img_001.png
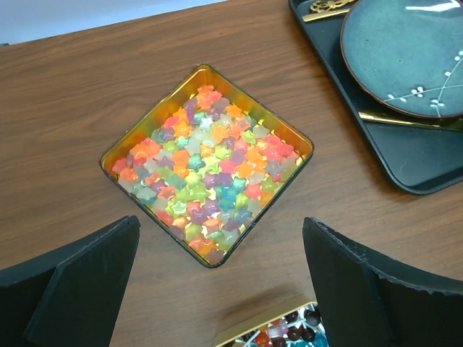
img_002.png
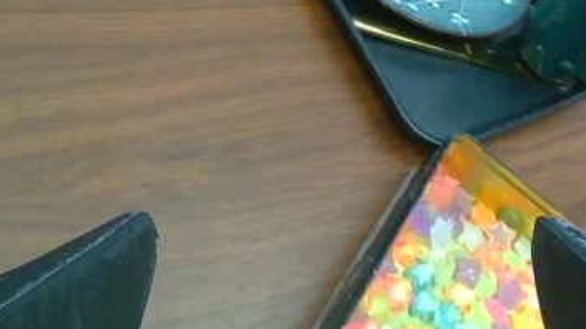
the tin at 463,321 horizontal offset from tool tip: 6.1 centimeters to the right.
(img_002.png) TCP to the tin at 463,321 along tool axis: 9.5 centimeters.
